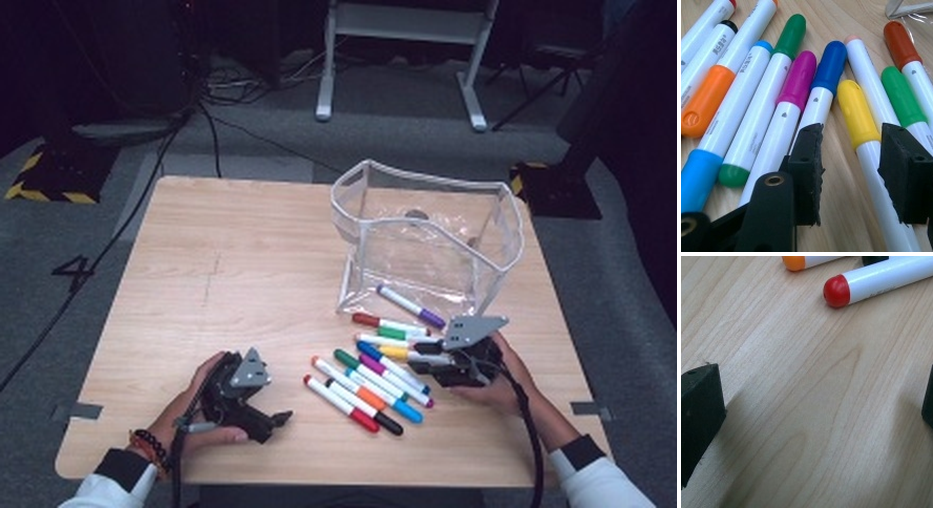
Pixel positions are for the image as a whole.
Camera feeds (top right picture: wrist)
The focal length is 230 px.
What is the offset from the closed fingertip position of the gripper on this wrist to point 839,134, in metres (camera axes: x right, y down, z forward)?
(-0.001, -0.002, 0.032)

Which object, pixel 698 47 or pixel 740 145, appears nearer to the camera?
pixel 740 145

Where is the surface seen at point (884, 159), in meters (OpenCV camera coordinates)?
(0.030, 0.013, 0.087)

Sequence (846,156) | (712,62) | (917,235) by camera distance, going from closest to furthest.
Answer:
(917,235) → (846,156) → (712,62)

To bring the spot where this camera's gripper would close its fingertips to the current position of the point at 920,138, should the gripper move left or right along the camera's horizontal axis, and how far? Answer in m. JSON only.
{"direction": "right", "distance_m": 0.043}

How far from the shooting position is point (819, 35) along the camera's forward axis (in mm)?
188

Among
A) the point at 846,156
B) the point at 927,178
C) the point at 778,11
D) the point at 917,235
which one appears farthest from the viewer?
the point at 778,11

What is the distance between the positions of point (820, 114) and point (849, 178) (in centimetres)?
4.0

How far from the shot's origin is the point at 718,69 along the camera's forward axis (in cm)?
15.0

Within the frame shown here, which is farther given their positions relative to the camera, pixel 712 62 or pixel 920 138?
pixel 712 62

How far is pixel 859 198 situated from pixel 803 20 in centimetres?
13.6

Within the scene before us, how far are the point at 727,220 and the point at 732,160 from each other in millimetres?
61

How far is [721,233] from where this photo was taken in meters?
0.06

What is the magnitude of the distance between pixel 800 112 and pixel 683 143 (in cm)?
7.1

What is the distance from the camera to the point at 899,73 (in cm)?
14.7

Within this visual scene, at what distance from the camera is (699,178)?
11.8 centimetres

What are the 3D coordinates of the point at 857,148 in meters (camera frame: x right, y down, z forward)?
(0.029, 0.013, 0.126)

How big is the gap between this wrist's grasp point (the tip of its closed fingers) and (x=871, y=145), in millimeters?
18

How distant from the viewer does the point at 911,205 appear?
0.226 feet

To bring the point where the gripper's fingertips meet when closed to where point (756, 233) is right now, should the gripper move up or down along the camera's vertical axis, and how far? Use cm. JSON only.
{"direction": "down", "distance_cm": 1.7}

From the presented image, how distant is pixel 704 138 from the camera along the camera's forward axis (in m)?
0.13

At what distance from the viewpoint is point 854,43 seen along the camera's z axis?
16.2cm

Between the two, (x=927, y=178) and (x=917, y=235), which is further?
(x=917, y=235)

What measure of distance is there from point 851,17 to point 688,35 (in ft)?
0.42

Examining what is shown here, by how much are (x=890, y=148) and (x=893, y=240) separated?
0.05m

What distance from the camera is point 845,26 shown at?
0.19 metres

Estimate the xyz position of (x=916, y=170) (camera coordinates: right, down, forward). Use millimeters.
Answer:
(33, 13, 65)
